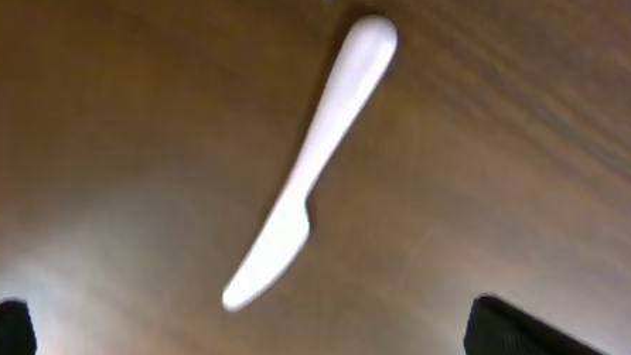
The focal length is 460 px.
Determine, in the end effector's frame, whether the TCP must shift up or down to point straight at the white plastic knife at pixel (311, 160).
down
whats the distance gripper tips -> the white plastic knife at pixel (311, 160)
5.6 inches
